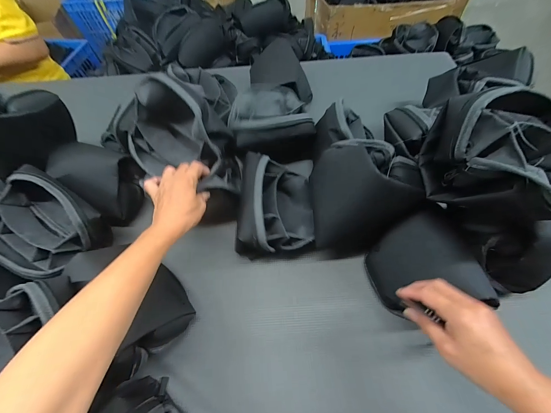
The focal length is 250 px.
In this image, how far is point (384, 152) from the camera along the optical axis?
334 millimetres

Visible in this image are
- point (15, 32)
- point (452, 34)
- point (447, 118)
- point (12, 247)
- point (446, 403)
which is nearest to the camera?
point (447, 118)

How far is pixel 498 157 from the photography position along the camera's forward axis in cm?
25.7

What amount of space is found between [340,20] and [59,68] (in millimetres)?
1421

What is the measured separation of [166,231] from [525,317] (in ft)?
1.897

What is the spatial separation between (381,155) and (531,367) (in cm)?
25.4

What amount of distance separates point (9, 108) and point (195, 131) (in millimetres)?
318

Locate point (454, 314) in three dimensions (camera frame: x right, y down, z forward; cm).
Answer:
(17.7, 10.7, 24.6)

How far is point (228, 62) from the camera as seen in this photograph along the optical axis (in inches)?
35.97

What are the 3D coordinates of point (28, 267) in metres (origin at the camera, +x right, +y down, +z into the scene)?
(-0.379, 0.093, 0.382)

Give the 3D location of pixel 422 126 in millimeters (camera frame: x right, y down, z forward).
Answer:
(216, -117, 365)

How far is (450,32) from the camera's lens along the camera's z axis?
3.555ft

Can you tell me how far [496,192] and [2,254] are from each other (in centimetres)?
66.8

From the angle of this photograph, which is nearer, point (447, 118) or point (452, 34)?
point (447, 118)

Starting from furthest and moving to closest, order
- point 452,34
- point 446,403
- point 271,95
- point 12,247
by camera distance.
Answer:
point 452,34 > point 271,95 > point 12,247 > point 446,403

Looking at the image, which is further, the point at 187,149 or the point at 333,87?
the point at 333,87

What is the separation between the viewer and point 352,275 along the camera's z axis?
0.424m

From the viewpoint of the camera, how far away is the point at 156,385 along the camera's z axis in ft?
1.157

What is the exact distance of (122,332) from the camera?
0.235m

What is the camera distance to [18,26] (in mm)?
810

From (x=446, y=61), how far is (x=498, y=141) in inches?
28.25

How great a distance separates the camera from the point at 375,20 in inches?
56.64

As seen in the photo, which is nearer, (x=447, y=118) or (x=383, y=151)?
(x=447, y=118)
